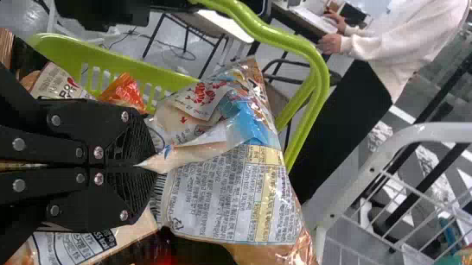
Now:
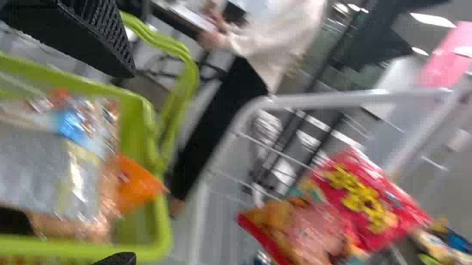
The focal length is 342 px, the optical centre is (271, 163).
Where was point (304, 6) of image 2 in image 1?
[447, 2]
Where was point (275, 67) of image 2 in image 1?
[401, 74]
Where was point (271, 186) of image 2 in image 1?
[379, 203]
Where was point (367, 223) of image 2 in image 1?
out of view
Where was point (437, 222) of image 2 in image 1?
out of view
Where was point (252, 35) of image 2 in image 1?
[379, 36]
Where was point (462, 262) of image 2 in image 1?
out of view
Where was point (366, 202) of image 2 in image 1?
out of view
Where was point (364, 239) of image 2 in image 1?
out of view
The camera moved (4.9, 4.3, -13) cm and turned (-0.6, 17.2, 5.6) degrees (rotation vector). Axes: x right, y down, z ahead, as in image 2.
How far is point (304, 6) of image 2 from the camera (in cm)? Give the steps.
Match in image 1: (447, 2)
Lens distortion: small
Corrected for the turn = (447, 2) rotated by (0.6, -17.2, -5.6) degrees = (318, 2)
Parallax in x = 318 − 304 = 14 px
Pixels from centre = 318 − 271 = 47 px
Depth = (focal length × move right − pixels from centre × move ahead) ÷ parallax = (342 × 4.9 − 47 × (-13)) ÷ 14 = (1675.8 − (-611)) ÷ 14 = 2286.8 ÷ 14 = 163.3 cm
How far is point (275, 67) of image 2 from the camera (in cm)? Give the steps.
Match in image 1: (401, 74)
Lens distortion: small
Corrected for the turn = (401, 74) rotated by (0.6, -17.2, -5.6) degrees = (284, 69)
Parallax in x = 284 − 275 = 9 px, too small to triangulate
Depth ≈ 179.6 cm
